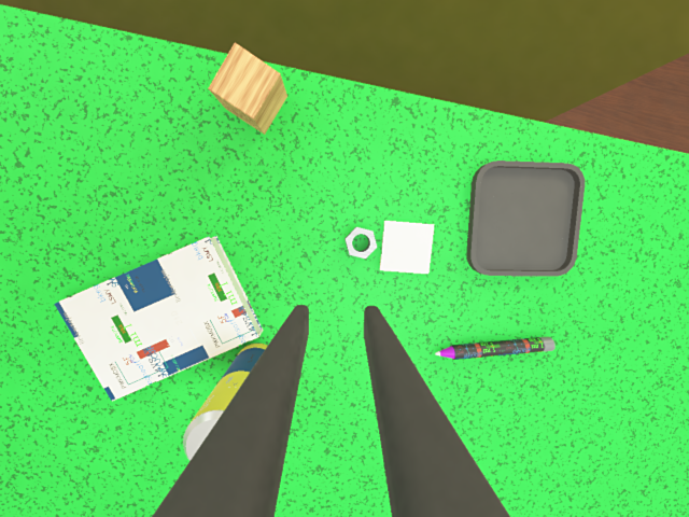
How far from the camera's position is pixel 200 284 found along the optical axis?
31.3cm

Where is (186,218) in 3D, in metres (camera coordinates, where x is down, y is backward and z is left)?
(-0.046, -0.325, 0.178)

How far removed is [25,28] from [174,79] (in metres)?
0.153

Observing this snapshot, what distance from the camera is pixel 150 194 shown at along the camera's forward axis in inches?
12.59

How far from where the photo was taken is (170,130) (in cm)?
31.4

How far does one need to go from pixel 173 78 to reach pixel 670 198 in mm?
599

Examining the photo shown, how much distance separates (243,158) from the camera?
1.054ft

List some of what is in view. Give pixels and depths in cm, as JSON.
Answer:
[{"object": "nut", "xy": [369, 242], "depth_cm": 32.7}, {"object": "book", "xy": [160, 318], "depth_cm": 31.4}, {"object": "tray", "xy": [524, 218], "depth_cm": 34.4}, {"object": "tile", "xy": [406, 247], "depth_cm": 33.8}, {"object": "cube", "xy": [249, 88], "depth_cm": 26.8}, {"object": "marker", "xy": [497, 348], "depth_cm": 34.7}]

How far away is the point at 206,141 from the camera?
0.317 meters

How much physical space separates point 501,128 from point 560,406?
1.194 feet

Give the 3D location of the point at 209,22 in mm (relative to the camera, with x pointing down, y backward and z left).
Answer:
(-658, -800, 376)

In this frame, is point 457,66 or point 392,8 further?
point 457,66

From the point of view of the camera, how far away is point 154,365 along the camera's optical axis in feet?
1.050

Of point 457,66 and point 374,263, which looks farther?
point 457,66

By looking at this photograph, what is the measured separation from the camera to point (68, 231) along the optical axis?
1.048 ft

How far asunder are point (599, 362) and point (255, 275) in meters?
0.453

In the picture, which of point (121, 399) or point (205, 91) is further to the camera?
point (121, 399)

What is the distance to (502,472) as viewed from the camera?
0.386 m
